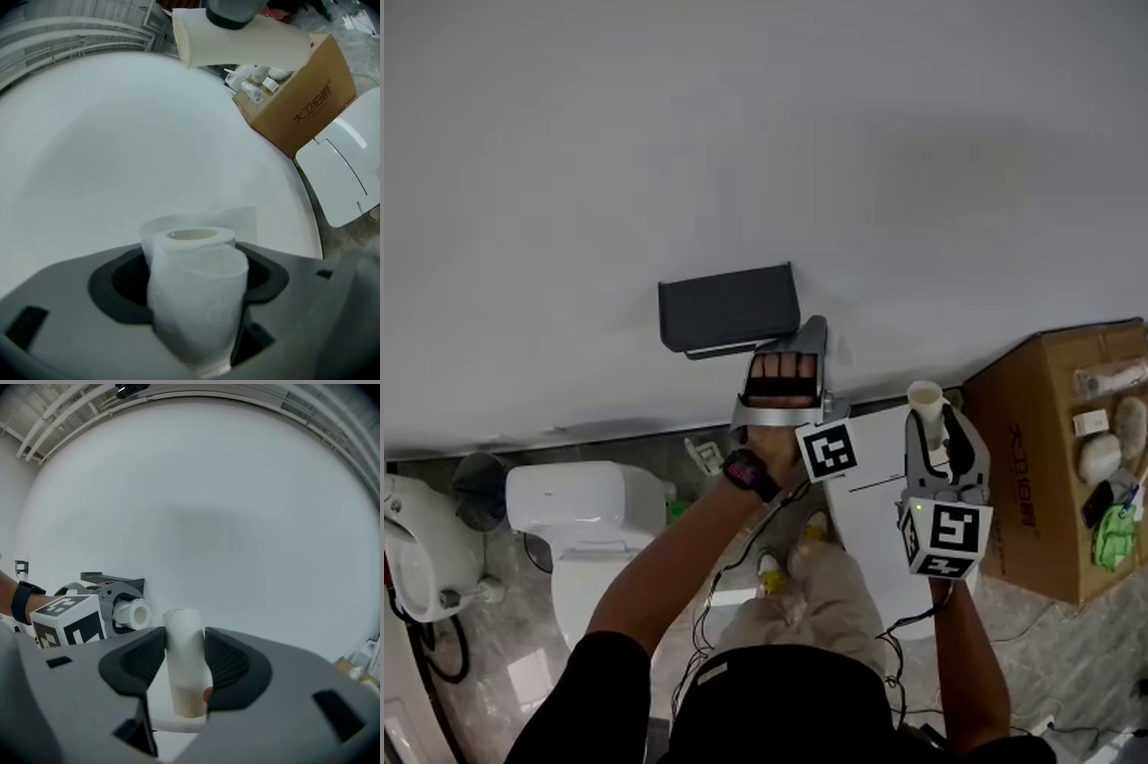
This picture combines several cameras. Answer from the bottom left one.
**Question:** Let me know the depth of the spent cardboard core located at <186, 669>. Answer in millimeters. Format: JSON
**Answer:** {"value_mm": 98}

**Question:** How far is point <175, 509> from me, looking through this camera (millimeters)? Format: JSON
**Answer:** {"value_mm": 297}

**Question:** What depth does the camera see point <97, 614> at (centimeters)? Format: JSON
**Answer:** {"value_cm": 9.5}

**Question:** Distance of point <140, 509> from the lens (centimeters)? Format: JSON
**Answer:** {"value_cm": 30.2}

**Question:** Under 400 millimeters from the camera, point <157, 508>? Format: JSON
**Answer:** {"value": true}

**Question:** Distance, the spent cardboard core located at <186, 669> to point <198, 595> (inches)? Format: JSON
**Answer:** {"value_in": 8.3}

